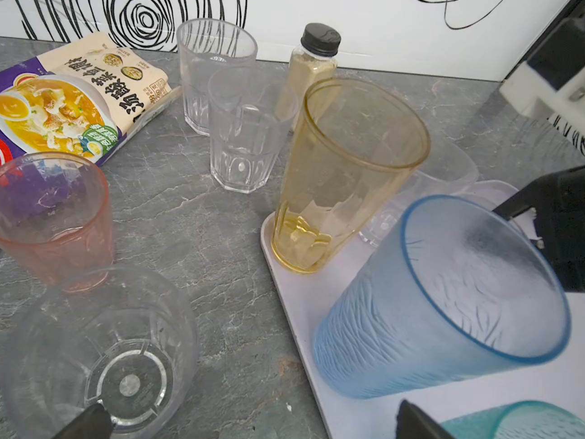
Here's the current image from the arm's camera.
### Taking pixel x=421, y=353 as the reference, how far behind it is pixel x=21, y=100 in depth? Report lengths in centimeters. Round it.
14 cm, approximately.

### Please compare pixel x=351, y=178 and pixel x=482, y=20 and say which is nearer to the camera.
Pixel x=351, y=178, I think.

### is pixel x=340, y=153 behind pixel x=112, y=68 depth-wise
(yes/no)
no

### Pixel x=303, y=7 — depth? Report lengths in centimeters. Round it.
52 cm from the camera.

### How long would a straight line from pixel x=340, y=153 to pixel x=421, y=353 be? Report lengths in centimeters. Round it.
I'd say 10 cm.

